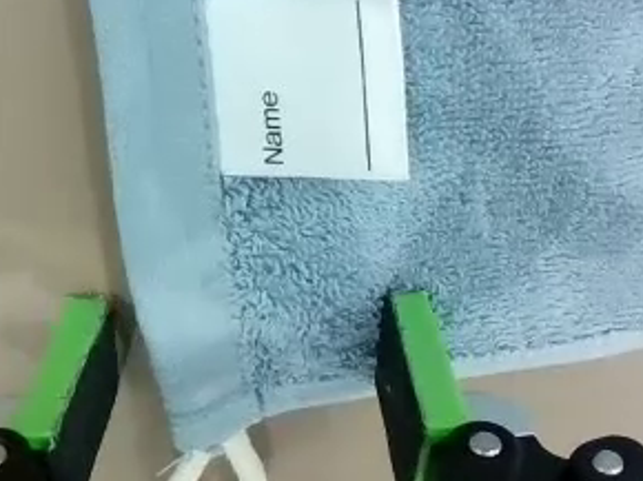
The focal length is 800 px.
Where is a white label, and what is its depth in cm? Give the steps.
Location: (309, 85)
Endpoints: (214, 88), (404, 81)
Apparent span = sqrt((404 - 214)^2 + (88 - 81)^2) = 190 px
Real span: about 3.1 cm
Distance = focal length * real span / apparent span = 800 * 3.1 / 190 = 13.1 cm
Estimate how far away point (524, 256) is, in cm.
14.9
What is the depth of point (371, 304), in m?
0.15
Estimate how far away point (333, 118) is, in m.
0.13
